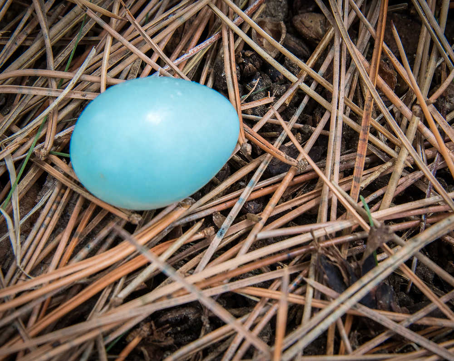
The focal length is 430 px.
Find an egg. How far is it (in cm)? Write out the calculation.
Location: (152, 141)
Endpoints: (72, 163), (237, 117)
Span in pixels = sqrt((237 - 72)^2 + (163 - 117)^2) = 171 px
Real span: about 2.8 cm
Depth = focal length * real span / span in pixels = 430 * 2.8 / 171 = 7.0 cm
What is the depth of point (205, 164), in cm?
7.3
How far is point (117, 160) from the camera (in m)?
0.069
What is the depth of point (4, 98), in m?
0.090
